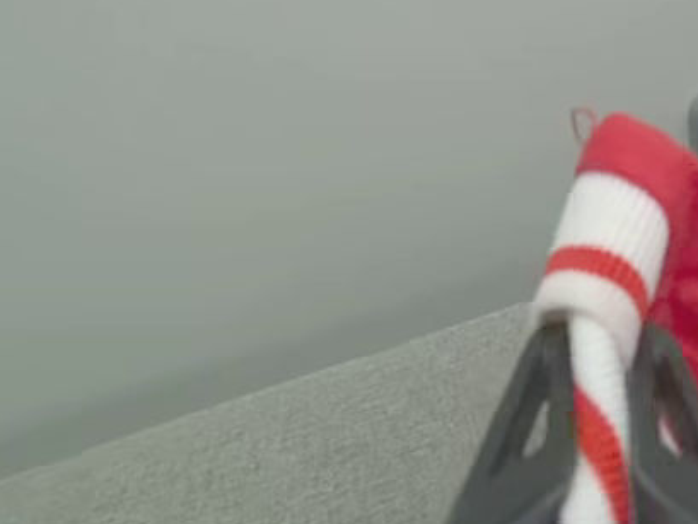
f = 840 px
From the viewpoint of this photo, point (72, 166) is 50.0 centimeters away.
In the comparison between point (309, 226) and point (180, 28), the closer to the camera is point (180, 28).
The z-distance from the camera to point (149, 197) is 51.3 centimeters.
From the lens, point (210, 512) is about 22.3 centimeters away.
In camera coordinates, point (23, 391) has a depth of 61.1 centimeters.
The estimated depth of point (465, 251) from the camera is 54.1 centimeters.
